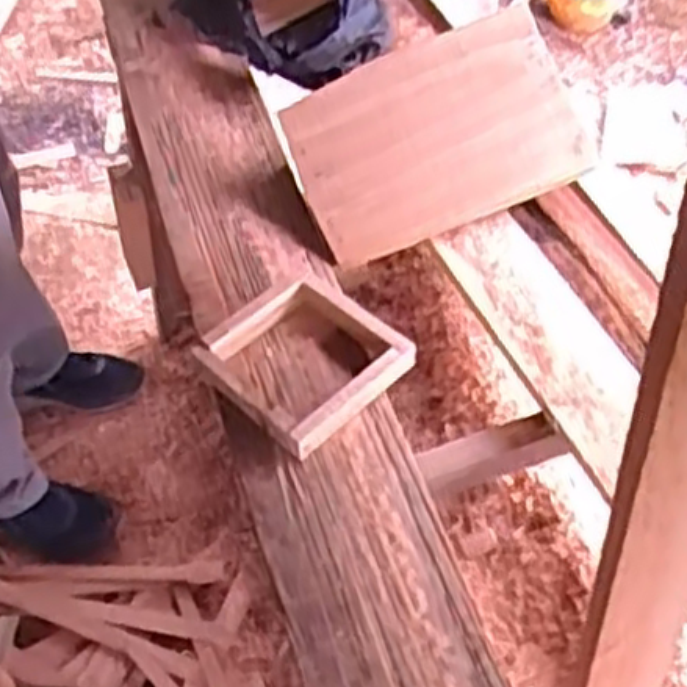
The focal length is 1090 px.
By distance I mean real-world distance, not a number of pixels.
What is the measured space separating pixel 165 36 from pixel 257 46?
0.12 m

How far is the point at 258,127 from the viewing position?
122.4 cm

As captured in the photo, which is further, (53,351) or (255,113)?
(53,351)

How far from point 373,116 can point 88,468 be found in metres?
0.87

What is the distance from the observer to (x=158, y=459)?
171.5 cm

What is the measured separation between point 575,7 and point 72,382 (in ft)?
5.35

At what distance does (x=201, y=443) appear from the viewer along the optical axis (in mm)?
1703

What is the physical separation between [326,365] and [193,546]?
2.230 feet

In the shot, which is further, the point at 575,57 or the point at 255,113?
the point at 575,57

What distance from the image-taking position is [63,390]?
1775 mm

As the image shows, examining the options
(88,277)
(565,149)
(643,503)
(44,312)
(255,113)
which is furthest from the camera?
(88,277)

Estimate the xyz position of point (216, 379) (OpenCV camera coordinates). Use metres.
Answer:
(-0.118, 0.034, 1.009)

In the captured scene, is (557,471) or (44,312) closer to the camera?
(557,471)

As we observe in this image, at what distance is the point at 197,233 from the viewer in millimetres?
1139

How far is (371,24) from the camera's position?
1.23m

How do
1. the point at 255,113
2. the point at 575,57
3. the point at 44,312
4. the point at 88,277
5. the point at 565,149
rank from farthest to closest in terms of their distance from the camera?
1. the point at 575,57
2. the point at 88,277
3. the point at 44,312
4. the point at 255,113
5. the point at 565,149

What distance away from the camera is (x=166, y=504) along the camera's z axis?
5.549ft

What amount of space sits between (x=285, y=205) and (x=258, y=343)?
0.21 m

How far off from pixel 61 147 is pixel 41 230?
0.766 ft

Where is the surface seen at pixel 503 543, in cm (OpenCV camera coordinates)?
(19.0, 24.0, 131.0)

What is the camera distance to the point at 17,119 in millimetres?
2259

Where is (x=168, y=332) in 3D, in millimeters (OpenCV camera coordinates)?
(-292, -18, 1800)

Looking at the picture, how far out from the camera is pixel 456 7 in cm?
146.2
